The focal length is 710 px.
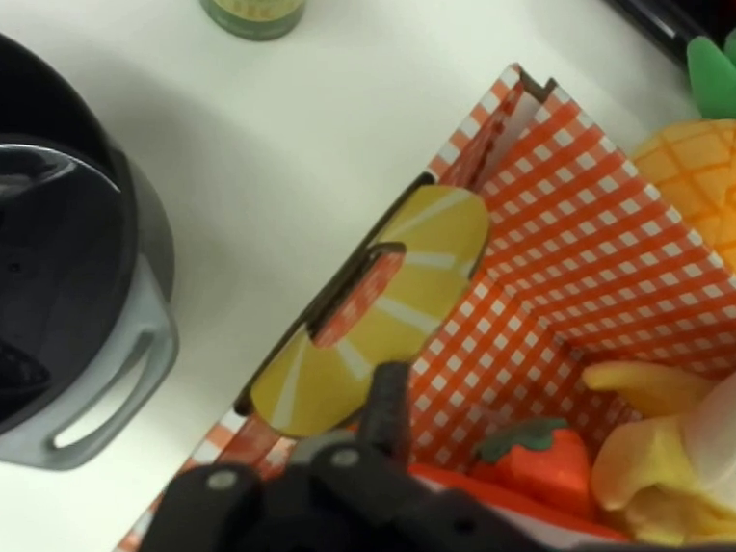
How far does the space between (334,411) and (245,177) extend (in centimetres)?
14.9

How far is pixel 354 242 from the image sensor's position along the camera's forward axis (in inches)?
11.63

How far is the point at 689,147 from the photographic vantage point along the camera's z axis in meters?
0.265

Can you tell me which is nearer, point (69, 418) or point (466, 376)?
point (69, 418)

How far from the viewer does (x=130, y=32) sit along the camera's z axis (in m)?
0.286

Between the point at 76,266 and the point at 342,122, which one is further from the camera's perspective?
the point at 342,122

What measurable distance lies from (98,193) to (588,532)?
0.205m

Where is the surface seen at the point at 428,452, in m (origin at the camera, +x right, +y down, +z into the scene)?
(0.024, 0.071, 0.283)

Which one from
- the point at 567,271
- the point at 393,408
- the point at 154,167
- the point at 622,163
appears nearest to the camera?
the point at 393,408

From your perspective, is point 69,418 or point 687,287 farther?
point 687,287

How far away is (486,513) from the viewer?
3.63 inches

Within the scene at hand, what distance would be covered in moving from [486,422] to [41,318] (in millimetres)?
170

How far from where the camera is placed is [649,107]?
1.078 ft

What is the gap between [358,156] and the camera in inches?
11.75

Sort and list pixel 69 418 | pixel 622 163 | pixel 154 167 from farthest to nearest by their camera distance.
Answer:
pixel 154 167 → pixel 622 163 → pixel 69 418

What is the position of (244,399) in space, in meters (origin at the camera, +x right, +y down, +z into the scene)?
(-0.031, 0.032, 0.186)

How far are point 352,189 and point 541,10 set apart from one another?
0.409 ft

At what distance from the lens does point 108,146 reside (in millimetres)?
190

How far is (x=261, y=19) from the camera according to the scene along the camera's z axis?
10.75 inches

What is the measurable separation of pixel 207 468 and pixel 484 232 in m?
0.090

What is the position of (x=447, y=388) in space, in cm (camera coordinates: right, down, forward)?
(3.3, 4.6, 28.7)

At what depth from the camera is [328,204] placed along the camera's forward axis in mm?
294
